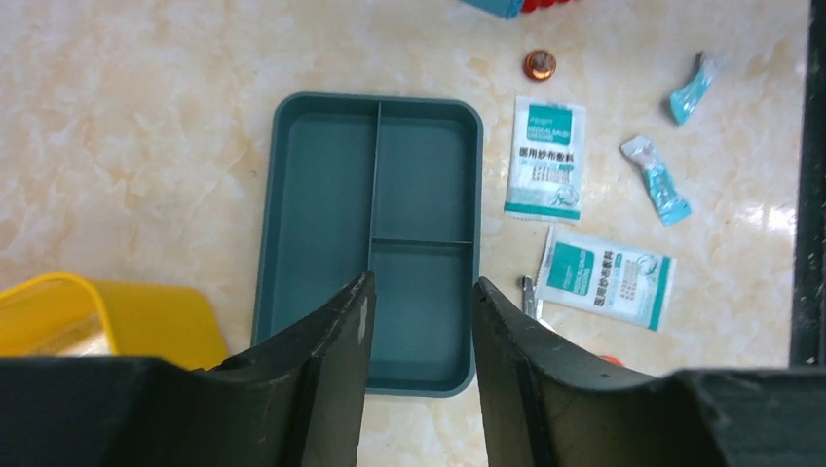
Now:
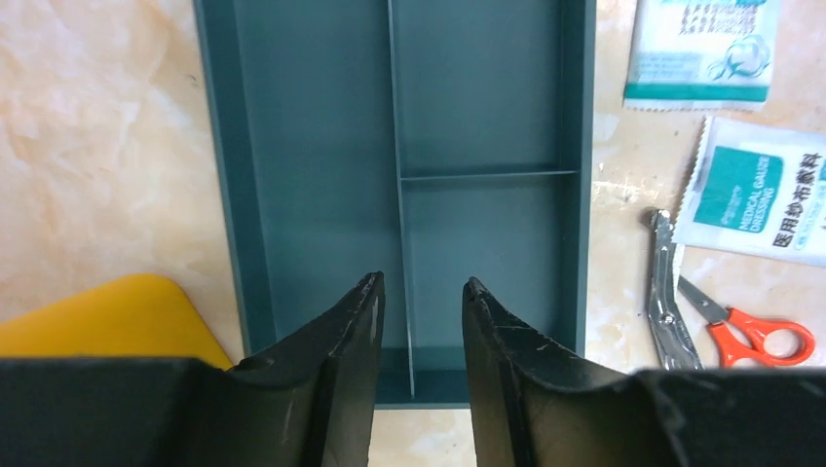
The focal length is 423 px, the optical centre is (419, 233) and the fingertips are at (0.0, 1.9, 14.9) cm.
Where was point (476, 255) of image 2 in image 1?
[414, 298]
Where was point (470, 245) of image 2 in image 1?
[411, 291]
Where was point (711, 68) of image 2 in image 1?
[549, 199]
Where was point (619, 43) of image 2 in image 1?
[501, 181]
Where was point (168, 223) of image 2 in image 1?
[213, 257]
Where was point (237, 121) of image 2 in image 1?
[277, 197]
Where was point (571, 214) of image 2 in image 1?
[470, 270]
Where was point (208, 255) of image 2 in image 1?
[235, 282]
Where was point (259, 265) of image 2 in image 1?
[270, 291]
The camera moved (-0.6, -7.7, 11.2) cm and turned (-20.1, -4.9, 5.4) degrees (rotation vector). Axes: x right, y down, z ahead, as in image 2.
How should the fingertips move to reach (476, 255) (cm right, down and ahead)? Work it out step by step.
In image 1: (414, 298)
Lens distortion: small
With the camera's turn undone = (414, 298) rotated by (20.1, 4.9, -5.4) degrees = (450, 147)
Parallax in y = 147 - 255 = -108 px
Pixels from centre = 147 - 233 = -86 px
Depth = (focal length · move down - pixels from centre · move ahead) / parallax = (423 · (-7.7) - (-86) · 11.2) / (-108) = (-3257.1 - (-963.2)) / (-108) = -2293.9 / (-108) = 21.2 cm
Right of the camera = (x - centre x) · depth / focal length = (476 - 419) · 21.2 / 423 = 2.9 cm
Down from the camera = (y - centre y) · depth / focal length = (255 - 233) · 21.2 / 423 = 1.1 cm
Offset = (right, down, depth) - fingertips = (2.9, 1.1, 21.2) - (0.0, 1.9, 14.9) = (2.9, -0.8, 6.3) cm
Between the fingers? no
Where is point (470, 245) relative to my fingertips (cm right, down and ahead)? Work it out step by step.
In image 1: (411, 291)
Lens distortion: small
With the camera's turn undone = (411, 291) rotated by (20.1, 4.9, -5.4) degrees = (446, 140)
Parallax in y = 140 - 245 = -105 px
Pixels from centre = 140 - 233 = -93 px
Depth = (focal length · move down - pixels from centre · move ahead) / parallax = (423 · (-7.7) - (-93) · 11.2) / (-105) = (-3257.1 - (-1041.6)) / (-105) = -2215.5 / (-105) = 21.1 cm
Right of the camera = (x - centre x) · depth / focal length = (470 - 419) · 21.1 / 423 = 2.5 cm
Down from the camera = (y - centre y) · depth / focal length = (245 - 233) · 21.1 / 423 = 0.6 cm
Offset = (right, down, depth) - fingertips = (2.5, 0.6, 21.1) - (0.0, 1.9, 14.9) = (2.5, -1.3, 6.2) cm
Between the fingers? no
